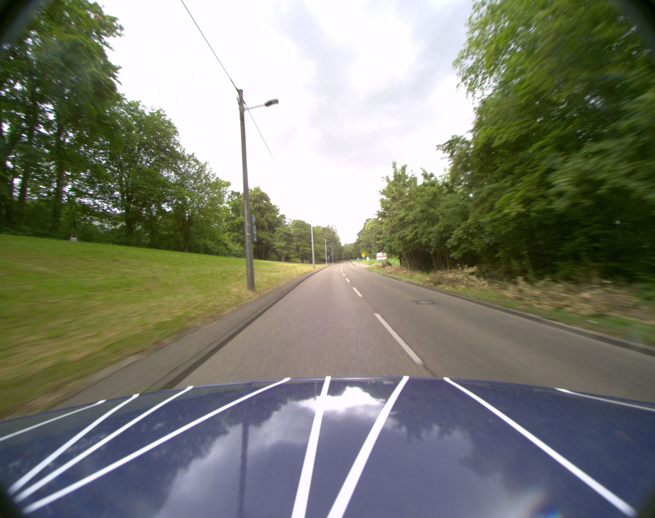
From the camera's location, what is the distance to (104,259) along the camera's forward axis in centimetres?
976

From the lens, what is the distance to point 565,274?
742 cm

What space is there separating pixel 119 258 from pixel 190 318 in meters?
8.05

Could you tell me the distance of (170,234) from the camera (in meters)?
30.1

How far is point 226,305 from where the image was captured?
7903mm

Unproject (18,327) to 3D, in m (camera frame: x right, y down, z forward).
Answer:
(-5.50, 1.17, 4.08)

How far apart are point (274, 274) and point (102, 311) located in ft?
48.1

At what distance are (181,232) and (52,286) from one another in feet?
93.7

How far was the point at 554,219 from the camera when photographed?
7.09m

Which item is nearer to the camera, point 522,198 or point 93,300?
point 93,300

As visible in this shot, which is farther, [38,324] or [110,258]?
[110,258]

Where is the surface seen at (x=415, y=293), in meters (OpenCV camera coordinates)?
(3.95, 1.44, 10.44)

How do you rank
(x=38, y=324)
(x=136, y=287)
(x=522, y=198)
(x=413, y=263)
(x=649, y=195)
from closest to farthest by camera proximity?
(x=38, y=324) → (x=649, y=195) → (x=522, y=198) → (x=136, y=287) → (x=413, y=263)

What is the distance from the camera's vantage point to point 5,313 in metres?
4.39

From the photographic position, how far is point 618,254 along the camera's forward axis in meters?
7.11

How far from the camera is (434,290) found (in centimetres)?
1028

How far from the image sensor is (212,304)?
7562mm

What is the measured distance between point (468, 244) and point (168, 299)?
1382 cm

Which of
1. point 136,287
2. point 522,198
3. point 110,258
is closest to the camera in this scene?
point 522,198

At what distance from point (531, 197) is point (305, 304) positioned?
25.9 feet

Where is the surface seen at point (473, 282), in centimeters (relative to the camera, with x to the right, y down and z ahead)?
(643, 93, 1021)

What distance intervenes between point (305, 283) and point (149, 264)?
360 inches

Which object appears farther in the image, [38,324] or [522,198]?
[522,198]
